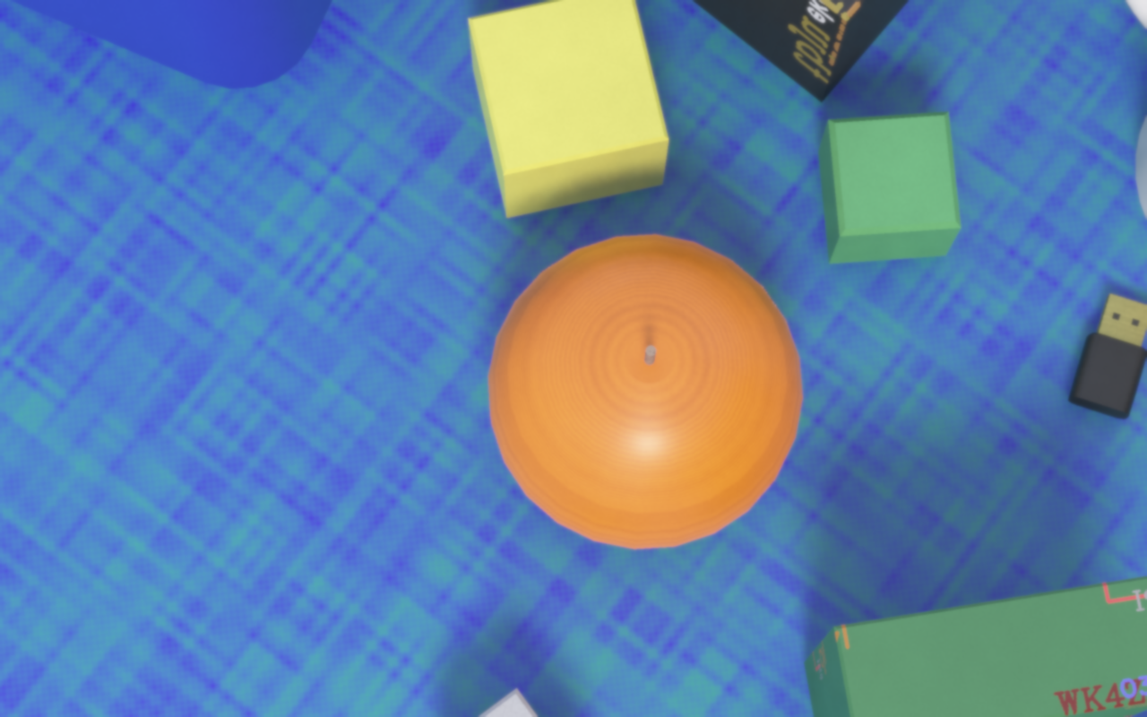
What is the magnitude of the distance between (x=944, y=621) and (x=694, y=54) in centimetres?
19.1

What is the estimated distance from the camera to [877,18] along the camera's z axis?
0.717 metres

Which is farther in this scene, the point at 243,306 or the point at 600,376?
the point at 243,306

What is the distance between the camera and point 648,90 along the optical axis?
695 millimetres

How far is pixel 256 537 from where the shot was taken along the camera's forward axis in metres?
0.713

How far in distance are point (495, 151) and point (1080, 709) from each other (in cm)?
21.2

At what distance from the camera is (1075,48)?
2.438ft

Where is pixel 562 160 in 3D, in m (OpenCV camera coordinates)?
(-0.003, -0.050, 0.691)

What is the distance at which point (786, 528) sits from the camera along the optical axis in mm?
714

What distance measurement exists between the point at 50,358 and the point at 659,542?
174 mm

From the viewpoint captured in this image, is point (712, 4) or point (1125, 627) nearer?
point (1125, 627)

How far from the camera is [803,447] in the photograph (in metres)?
0.719

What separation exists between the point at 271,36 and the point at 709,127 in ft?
0.398

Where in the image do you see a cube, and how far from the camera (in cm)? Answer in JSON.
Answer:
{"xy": [889, 187], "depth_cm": 70.1}

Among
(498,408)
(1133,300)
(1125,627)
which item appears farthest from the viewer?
(1133,300)

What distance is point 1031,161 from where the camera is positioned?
736 mm

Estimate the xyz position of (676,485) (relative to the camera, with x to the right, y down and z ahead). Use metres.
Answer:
(0.025, 0.031, 0.653)

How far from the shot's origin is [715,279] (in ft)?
2.175
